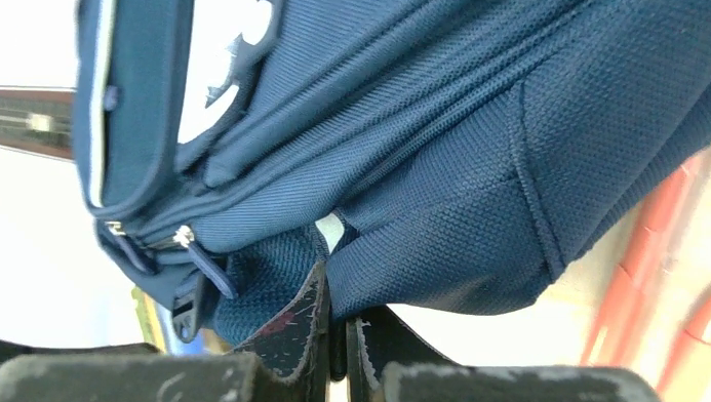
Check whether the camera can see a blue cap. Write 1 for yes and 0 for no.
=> 0
The surface at x=658, y=296 from the student bag at x=451, y=114, distance?
=> 10.0 cm
